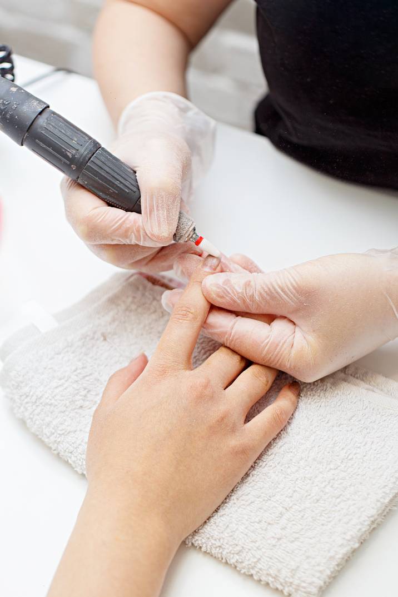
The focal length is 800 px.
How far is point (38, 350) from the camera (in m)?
0.531
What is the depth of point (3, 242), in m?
0.623
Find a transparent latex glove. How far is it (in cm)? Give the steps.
Position in the image: (160, 179)
Edges: (112, 261), (187, 100)
Size in the image = sqrt((187 - 112)^2 + (261 - 100)^2) = 178 px
True size ≈ 12.5 cm
Depth = focal length * true size / size in the image = 800 * 12.5 / 178 = 56.2 cm
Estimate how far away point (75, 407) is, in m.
0.513
